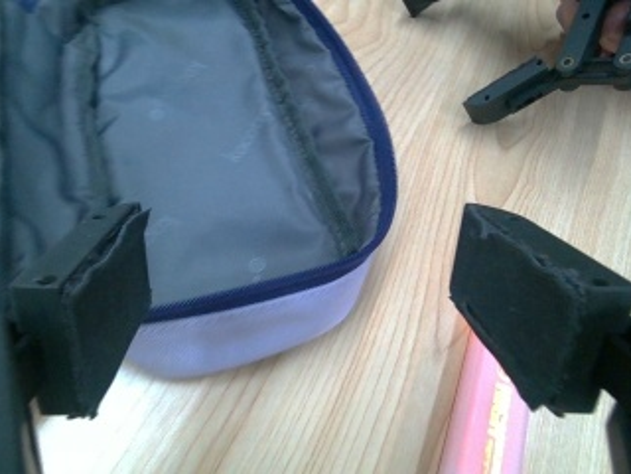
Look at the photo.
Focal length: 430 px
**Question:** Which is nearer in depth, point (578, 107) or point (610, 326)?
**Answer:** That would be point (610, 326).

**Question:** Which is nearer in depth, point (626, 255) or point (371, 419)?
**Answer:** That would be point (371, 419).

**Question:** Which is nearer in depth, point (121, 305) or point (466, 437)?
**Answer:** That would be point (121, 305).

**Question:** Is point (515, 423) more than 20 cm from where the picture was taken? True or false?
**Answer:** False.

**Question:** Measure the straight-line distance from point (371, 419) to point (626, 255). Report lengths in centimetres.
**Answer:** Close to 16 cm.

